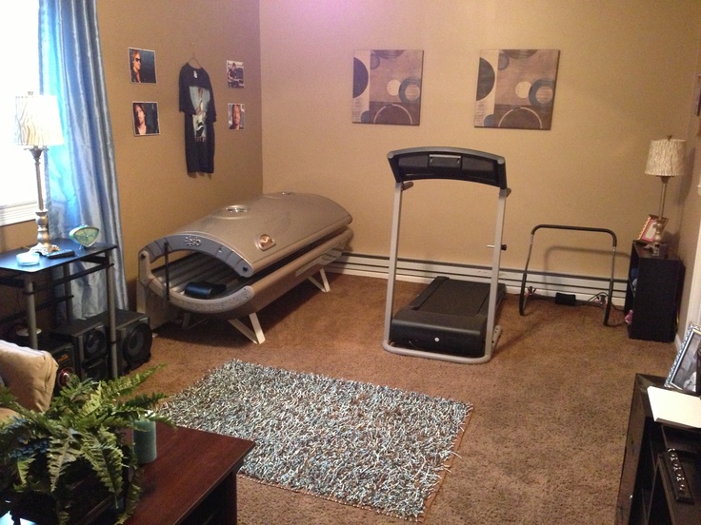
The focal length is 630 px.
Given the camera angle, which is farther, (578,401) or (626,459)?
(578,401)

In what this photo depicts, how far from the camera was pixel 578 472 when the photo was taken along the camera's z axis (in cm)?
259

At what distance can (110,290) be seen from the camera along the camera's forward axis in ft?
10.5

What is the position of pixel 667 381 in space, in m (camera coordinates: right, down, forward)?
(1.04, 0.39, 2.06)

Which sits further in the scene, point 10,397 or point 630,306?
point 630,306

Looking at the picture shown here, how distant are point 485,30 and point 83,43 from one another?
2.86 meters

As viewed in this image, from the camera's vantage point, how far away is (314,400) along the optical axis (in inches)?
123

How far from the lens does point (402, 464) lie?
259 cm

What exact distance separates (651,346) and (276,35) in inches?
145

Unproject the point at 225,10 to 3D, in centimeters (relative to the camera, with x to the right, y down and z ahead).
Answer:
(-92, -186, 466)

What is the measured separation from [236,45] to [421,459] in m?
3.55

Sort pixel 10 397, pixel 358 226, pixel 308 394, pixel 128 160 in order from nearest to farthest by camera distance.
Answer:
1. pixel 10 397
2. pixel 308 394
3. pixel 128 160
4. pixel 358 226

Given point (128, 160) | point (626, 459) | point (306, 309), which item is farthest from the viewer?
point (306, 309)

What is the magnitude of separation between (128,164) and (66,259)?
1.04m

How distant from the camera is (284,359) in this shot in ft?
11.9

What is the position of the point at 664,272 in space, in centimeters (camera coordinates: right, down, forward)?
(197, 6, 396)

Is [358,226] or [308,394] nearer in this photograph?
[308,394]

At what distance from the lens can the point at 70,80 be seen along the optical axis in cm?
321

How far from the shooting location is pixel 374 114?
5082 millimetres

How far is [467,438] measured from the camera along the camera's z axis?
2832 millimetres

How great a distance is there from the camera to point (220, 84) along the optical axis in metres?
4.69

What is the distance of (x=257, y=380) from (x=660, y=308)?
2.56 metres

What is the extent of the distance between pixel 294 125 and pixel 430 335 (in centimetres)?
244
